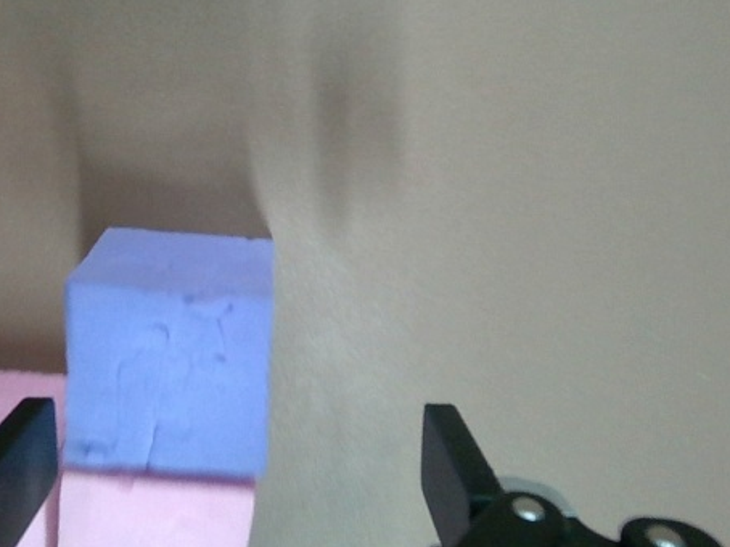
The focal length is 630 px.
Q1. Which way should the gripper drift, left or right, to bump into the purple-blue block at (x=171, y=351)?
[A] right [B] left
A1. B

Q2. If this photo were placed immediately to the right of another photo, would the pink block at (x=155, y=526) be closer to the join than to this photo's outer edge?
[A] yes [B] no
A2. A

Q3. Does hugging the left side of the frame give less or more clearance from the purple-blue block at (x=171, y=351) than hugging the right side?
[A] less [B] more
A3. A

